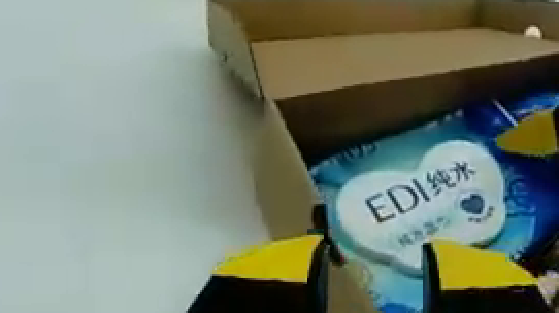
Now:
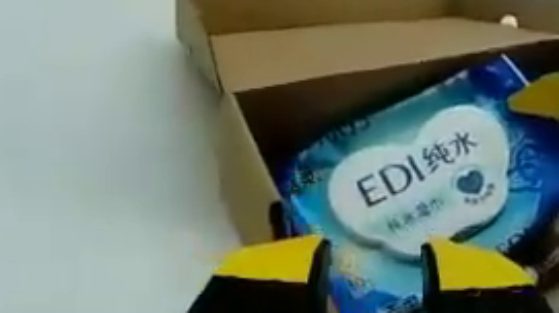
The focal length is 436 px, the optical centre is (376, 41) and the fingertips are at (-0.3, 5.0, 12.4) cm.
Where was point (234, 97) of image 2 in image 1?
[275, 105]
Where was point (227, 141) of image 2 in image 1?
[263, 149]
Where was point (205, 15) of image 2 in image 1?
[244, 22]
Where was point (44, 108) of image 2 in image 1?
[72, 114]
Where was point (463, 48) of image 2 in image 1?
[491, 58]
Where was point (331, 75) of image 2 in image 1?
[370, 83]
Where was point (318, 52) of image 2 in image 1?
[356, 60]
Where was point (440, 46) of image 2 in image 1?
[469, 56]
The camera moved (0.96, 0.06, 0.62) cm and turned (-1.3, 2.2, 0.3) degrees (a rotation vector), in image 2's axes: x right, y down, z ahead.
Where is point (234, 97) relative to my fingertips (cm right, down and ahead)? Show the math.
Match in image 1: (275, 105)
Lens distortion: too large to triangulate
Estimated depth ≈ 19.5 cm
Right of the camera ≈ -6.7 cm
Down from the camera ≈ 2.7 cm
Offset = (right, down, depth) − fingertips = (-6.7, 2.7, 19.5) − (-0.3, 5.0, 12.4) = (-6.4, -2.3, 7.1) cm
Between the fingers? no
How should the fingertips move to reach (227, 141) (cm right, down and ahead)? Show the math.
Match in image 1: (263, 149)
Lens distortion: too large to triangulate
Estimated depth ≈ 20.6 cm
Right of the camera ≈ -7.5 cm
Down from the camera ≈ 5.0 cm
Offset = (right, down, depth) − fingertips = (-7.5, 5.0, 20.6) − (-0.3, 5.0, 12.4) = (-7.2, 0.0, 8.2) cm
Between the fingers? no
